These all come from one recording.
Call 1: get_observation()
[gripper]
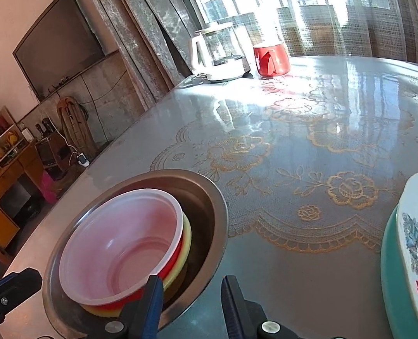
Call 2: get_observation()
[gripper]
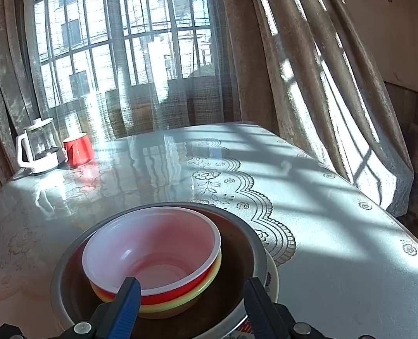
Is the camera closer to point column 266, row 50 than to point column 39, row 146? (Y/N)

N

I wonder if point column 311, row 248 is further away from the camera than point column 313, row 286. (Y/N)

Y

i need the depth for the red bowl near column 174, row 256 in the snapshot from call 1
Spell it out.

Fourteen centimetres

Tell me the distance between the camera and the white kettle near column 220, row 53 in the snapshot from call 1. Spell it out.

Sixty-three centimetres

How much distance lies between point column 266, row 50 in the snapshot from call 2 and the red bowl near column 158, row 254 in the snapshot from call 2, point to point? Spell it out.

Ninety-nine centimetres

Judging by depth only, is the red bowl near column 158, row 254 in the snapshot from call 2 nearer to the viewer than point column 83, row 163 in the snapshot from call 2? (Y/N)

Y

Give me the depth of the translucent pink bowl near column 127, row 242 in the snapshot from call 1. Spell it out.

Twenty centimetres

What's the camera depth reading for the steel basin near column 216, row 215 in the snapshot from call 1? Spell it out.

Sixteen centimetres

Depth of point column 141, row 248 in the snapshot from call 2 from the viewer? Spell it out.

Twenty-two centimetres

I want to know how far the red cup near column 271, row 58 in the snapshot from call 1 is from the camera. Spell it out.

Fifty-three centimetres

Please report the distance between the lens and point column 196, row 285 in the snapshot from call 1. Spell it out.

Twelve centimetres

